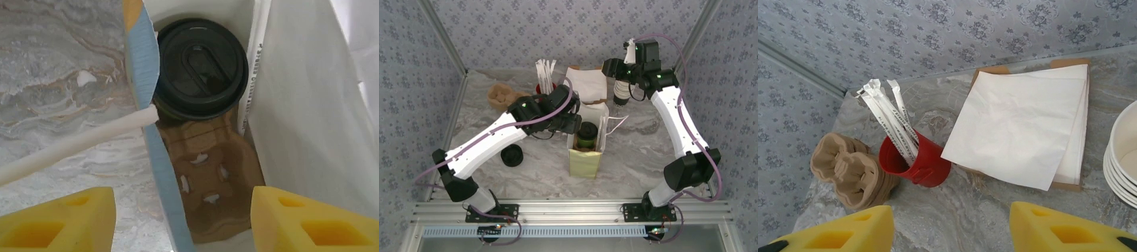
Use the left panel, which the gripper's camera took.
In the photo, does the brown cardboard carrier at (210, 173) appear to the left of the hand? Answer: no
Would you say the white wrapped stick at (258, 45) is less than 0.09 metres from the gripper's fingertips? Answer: no
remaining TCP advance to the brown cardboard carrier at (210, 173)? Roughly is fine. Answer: I'd say 0.21 metres.
